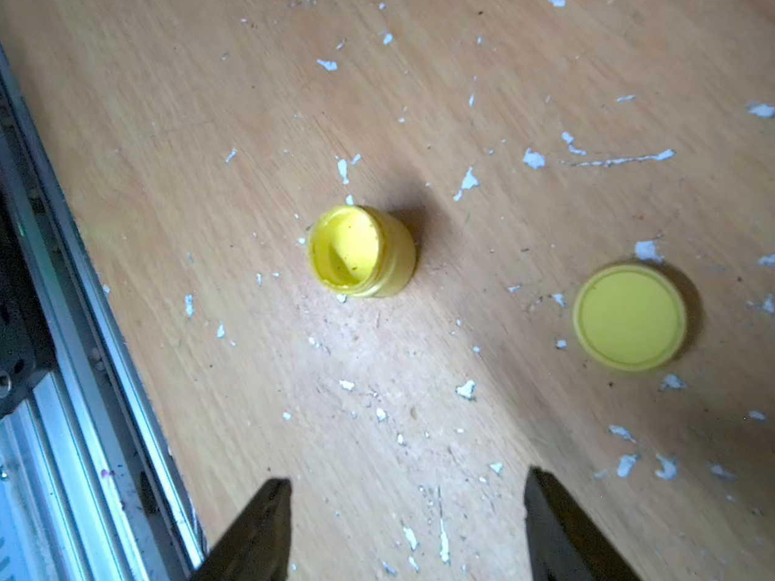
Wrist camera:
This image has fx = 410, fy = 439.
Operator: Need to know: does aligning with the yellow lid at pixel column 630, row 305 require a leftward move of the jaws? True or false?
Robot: False
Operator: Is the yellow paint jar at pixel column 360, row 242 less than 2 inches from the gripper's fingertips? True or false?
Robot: False
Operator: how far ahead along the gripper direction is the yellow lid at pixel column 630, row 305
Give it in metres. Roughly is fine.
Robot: That'd be 0.05 metres.
